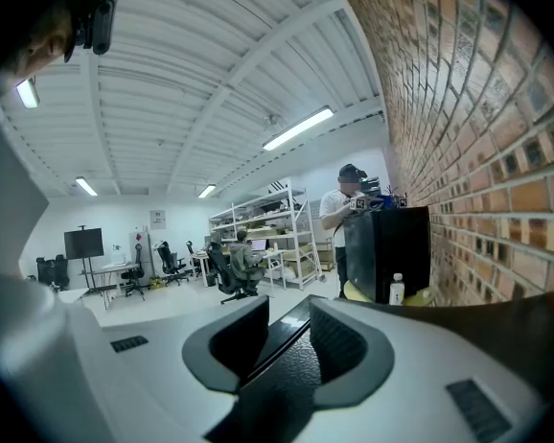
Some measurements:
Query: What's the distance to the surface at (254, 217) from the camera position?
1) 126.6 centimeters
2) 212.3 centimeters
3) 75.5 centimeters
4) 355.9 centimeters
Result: 4) 355.9 centimeters
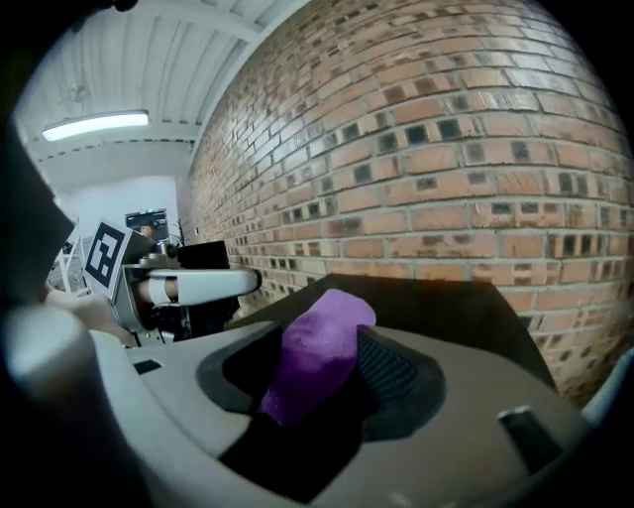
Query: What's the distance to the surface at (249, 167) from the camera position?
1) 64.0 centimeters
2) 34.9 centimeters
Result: 1) 64.0 centimeters
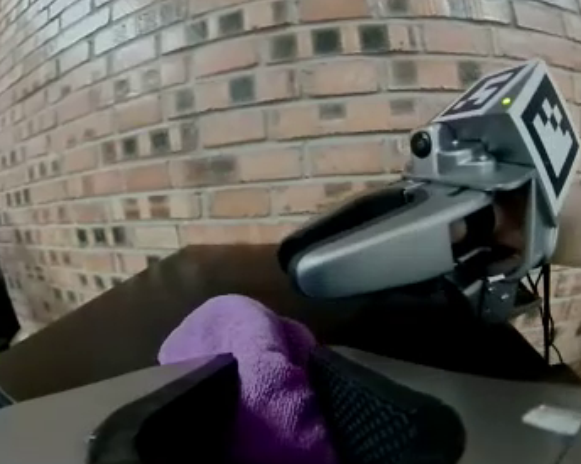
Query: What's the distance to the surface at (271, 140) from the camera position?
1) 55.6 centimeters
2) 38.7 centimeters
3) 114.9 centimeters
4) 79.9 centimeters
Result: 2) 38.7 centimeters
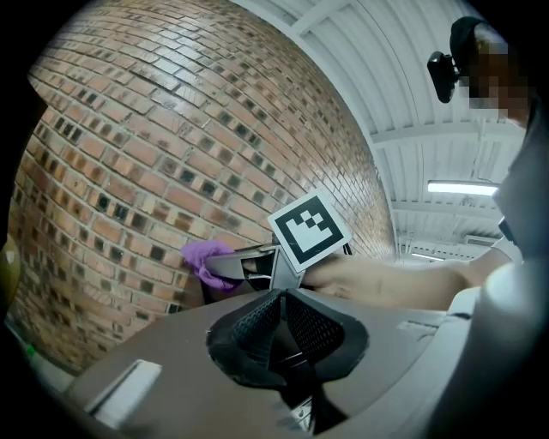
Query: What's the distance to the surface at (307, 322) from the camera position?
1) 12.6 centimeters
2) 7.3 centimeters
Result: 2) 7.3 centimeters
